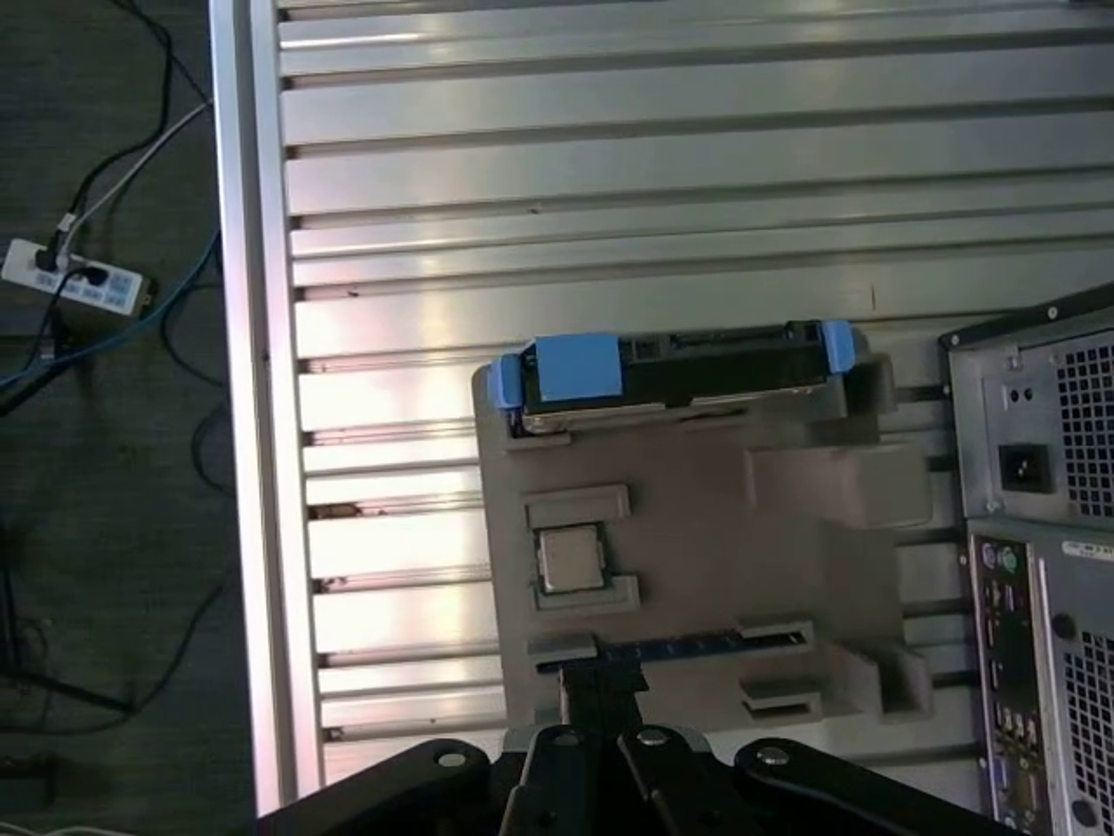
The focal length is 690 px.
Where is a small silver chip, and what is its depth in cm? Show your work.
Location: (570, 552)
Edge pixels: (567, 527), (574, 591)
Apparent size = √((574 - 567)² + (591 - 527)²) = 64 px
Actual size ≈ 3.3 cm
Distance = focal length · actual size / apparent size = 690 · 3.3 / 64 = 35.6 cm
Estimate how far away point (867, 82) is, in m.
0.390
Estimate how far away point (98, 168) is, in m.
1.219
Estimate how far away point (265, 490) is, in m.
0.373
